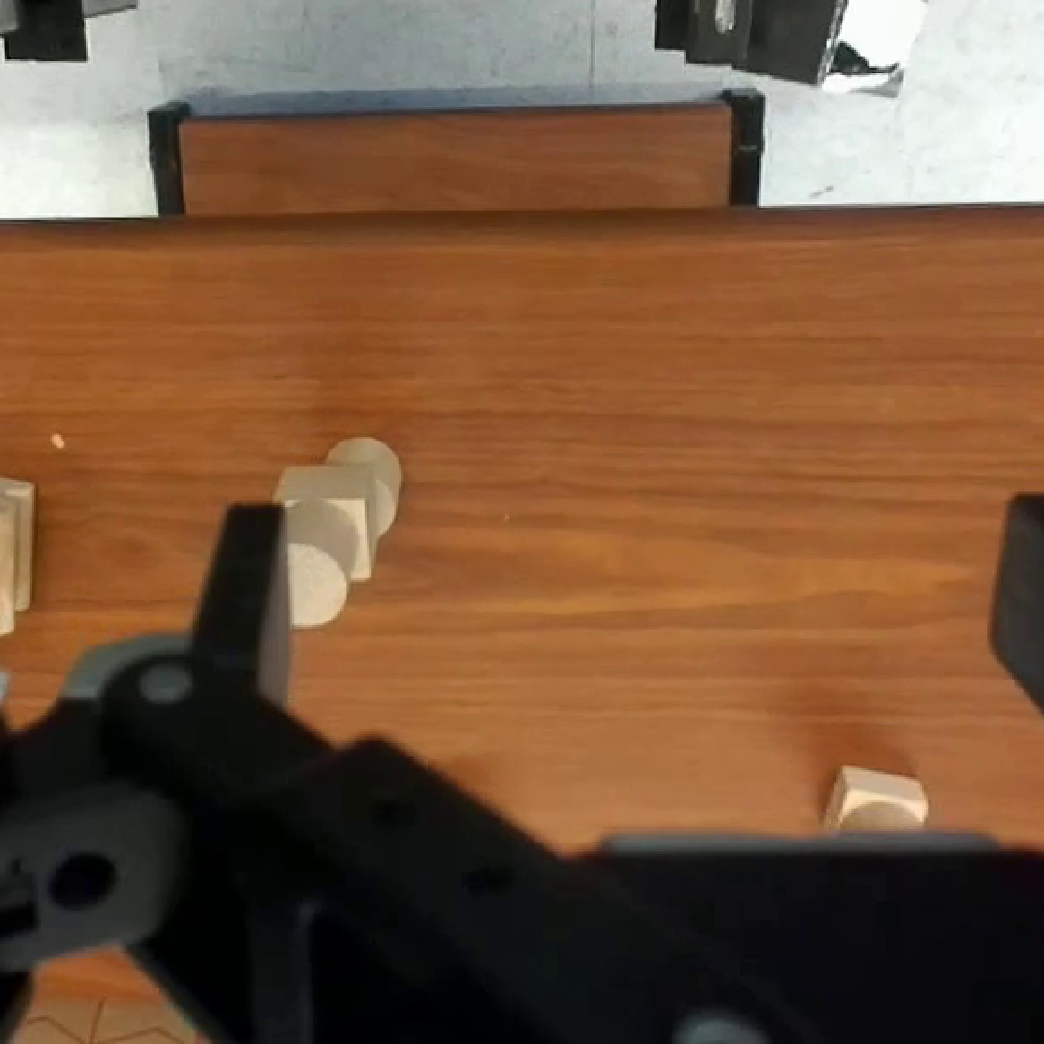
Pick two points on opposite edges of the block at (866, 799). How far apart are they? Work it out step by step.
Physical size ≈ 3.5 cm
Endpoints: (830, 799), (926, 799)
Size in the image = 926 - 830 = 96 px
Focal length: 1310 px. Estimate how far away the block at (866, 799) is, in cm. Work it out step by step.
Distance = focal length × physical size / size in the image = 1310 × 3.5 / 96 = 47.8 cm
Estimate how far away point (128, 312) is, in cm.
45.9
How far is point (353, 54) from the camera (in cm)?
117.5
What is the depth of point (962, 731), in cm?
49.6
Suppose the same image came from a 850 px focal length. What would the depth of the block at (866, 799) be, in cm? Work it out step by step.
Distance = focal length × physical size / size in the image = 850 × 3.5 / 96 = 31.0 cm
